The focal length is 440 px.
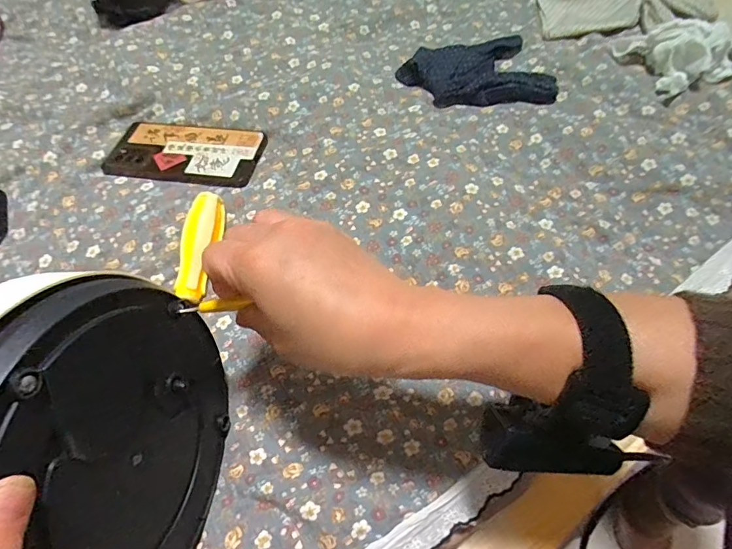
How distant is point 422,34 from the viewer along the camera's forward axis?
0.558 metres

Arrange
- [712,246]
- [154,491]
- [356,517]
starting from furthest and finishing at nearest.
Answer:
[712,246] → [356,517] → [154,491]

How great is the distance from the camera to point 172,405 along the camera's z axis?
0.275m

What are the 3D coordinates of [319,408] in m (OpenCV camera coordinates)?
(-0.034, 0.100, 0.327)

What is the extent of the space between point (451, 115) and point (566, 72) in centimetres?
13.5

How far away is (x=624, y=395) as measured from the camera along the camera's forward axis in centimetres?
19.8

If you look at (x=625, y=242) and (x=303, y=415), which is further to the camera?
(x=625, y=242)

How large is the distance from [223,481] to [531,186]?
36.7cm

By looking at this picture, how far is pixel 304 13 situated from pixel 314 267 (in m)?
0.498

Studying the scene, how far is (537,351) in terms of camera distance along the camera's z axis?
0.201m

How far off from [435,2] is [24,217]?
1.796 feet

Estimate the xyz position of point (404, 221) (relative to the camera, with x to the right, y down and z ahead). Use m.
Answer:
(0.035, -0.047, 0.392)

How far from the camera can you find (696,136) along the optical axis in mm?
424

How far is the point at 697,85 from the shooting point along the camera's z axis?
44.4cm

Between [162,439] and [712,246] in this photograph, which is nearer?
[162,439]

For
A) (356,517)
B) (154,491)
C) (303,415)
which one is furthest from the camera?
(303,415)

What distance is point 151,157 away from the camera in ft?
1.528

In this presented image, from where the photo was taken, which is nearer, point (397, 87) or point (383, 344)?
point (383, 344)

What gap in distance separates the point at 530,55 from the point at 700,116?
18.4 cm

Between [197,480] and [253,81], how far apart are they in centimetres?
41.8

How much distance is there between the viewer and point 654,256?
389 mm

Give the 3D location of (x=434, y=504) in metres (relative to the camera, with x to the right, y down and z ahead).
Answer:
(0.047, 0.158, 0.302)

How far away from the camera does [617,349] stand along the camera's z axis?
0.199 meters
